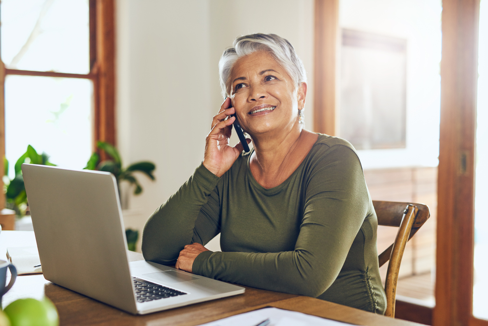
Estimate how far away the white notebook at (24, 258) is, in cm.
116.4
